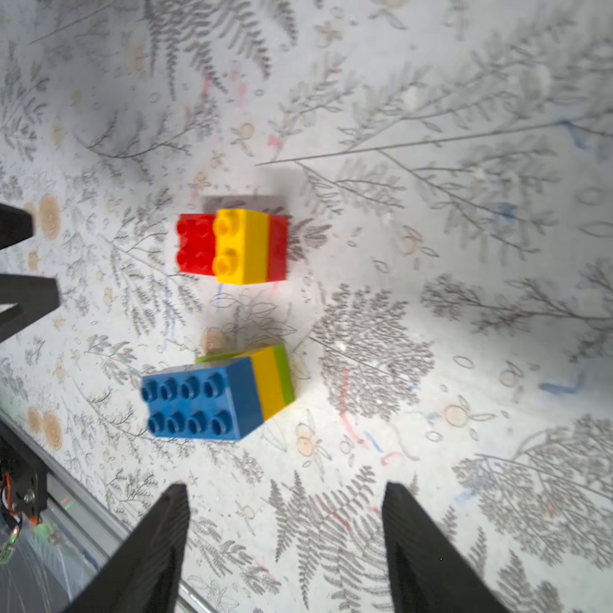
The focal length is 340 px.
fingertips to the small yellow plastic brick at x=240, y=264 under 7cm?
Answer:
No
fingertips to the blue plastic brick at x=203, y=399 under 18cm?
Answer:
Yes
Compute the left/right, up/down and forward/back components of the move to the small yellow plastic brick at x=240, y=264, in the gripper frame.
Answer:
Left by 2.1cm, up by 3.4cm and forward by 8.3cm
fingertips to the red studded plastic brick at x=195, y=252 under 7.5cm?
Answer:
No
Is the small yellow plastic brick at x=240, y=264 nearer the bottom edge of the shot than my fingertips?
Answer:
No
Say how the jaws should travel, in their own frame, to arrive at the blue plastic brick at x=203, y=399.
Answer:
Left by 4.0cm, down by 2.1cm and forward by 6.4cm
